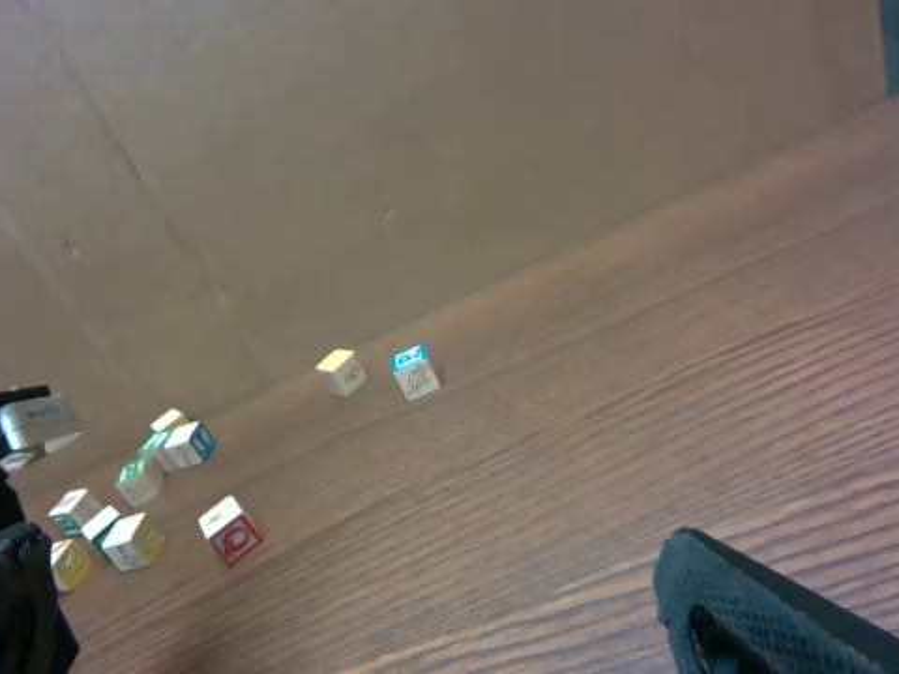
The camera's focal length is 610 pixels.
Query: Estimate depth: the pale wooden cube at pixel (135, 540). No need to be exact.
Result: 47 centimeters
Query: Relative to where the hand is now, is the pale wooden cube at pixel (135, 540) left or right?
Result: Left
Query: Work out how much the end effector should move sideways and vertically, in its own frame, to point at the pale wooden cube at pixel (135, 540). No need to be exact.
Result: Left 18 centimeters, down 27 centimeters
